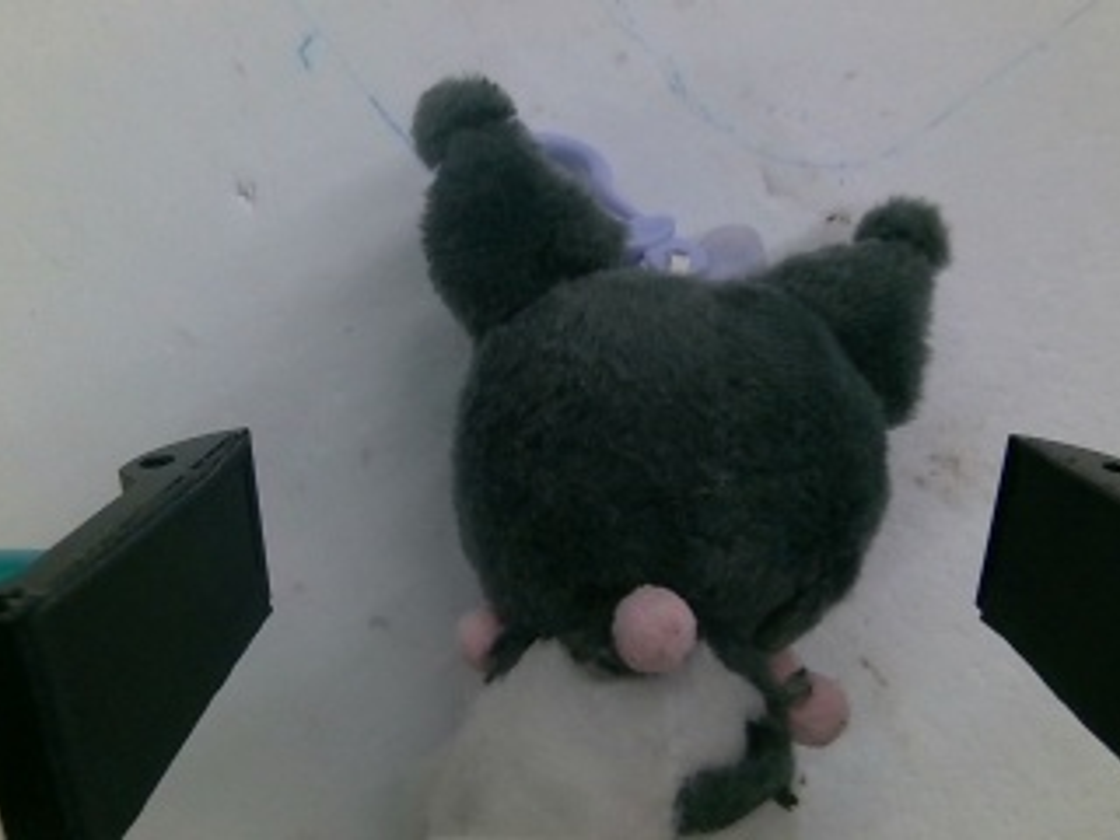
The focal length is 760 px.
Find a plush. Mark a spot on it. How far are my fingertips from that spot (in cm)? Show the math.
Where the fingertips would meet: pixel (611, 470), depth ≈ 11.4 cm
Plush: pixel (684, 400), depth ≈ 9.5 cm
Ahead = object depth − fingertip depth = 9.5 − 11.4 = -1.9 cm
Right of the fingertips ≈ 0.8 cm
Down from the fingertips ≈ -1.0 cm
Straight-line distance = √(ahead² + right² + down²) = √((-1.9)² + 0.8² + (-1.0)²) = 2.3 cm
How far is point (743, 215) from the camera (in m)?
0.16
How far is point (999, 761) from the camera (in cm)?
14.0
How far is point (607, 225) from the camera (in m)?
0.12
